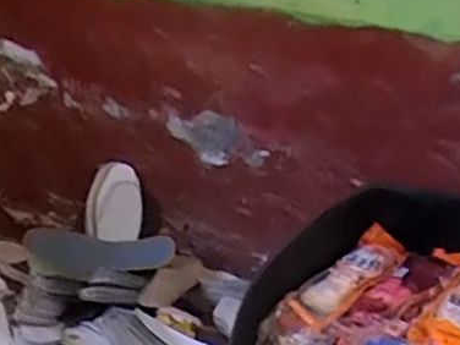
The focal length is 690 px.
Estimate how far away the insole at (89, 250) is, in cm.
117.8
